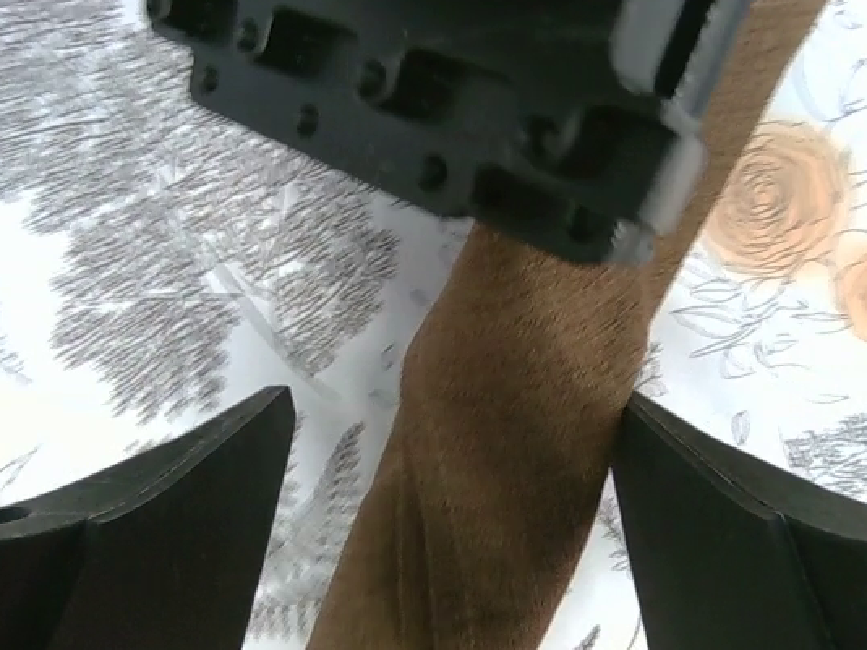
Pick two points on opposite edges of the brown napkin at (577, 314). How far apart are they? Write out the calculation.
Actual size ≈ 4.4 cm
Opposite edges: (458, 261), (644, 345)
Size in pixels = √((644 - 458)² + (345 - 261)²) = 204 px
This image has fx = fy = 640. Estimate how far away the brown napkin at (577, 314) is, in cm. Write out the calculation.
Distance from the camera = focal length · actual size / size in pixels = 640 · 4.4 / 204 = 13.8 cm
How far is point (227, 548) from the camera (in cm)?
10.9
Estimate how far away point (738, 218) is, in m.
0.162
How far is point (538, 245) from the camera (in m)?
0.074
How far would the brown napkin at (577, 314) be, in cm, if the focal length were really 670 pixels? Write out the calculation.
Distance from the camera = focal length · actual size / size in pixels = 670 · 4.4 / 204 = 14.5 cm
